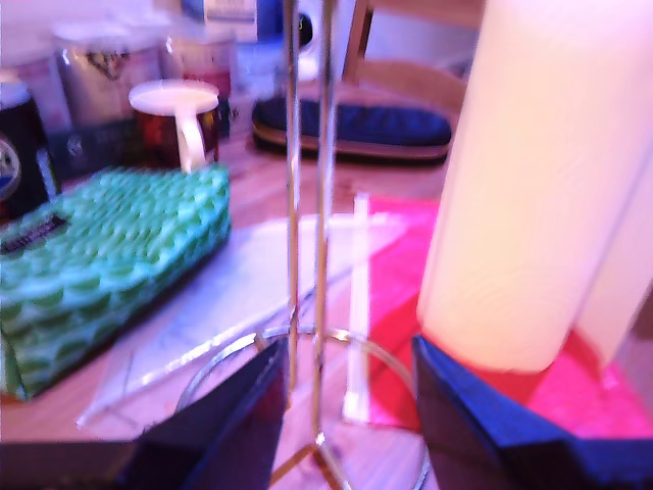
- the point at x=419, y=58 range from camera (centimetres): 89.2
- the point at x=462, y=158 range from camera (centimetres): 24.6
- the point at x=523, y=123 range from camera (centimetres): 21.3
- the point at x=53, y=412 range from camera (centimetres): 24.5
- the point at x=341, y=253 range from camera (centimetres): 37.7
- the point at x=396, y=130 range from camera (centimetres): 51.7
